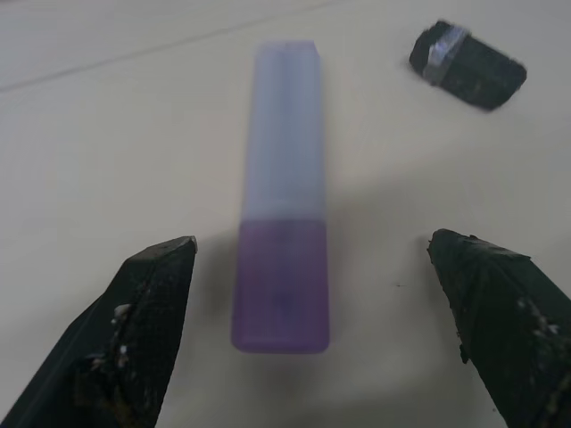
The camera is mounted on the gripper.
| the lilac highlighter at (x=284, y=201) camera depth (inches) | 4.1 |
| point (x=371, y=325) or point (x=140, y=387) farther away | point (x=371, y=325) |
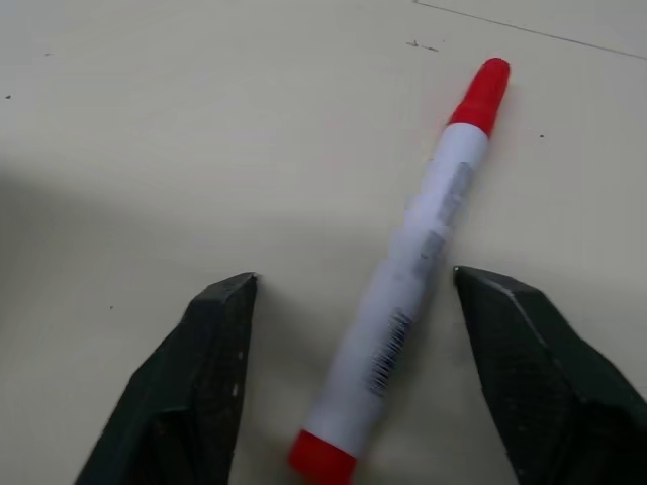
| the red marker at (x=417, y=265) camera depth (inches) | 3.8 |
